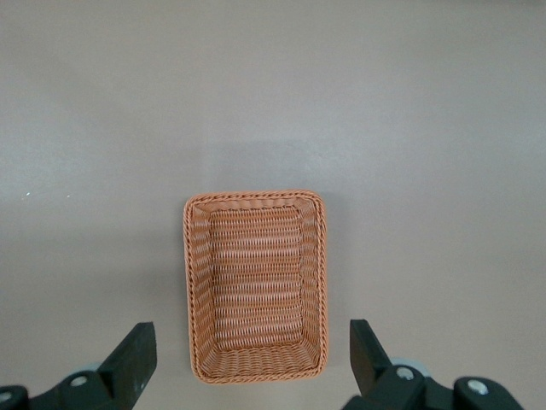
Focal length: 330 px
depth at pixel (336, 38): 61.2 cm
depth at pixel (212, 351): 62.6 cm
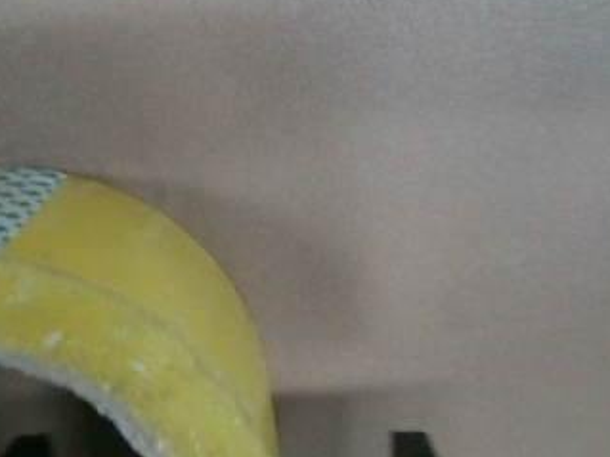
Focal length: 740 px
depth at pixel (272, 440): 12.9 cm
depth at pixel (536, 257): 16.2 cm
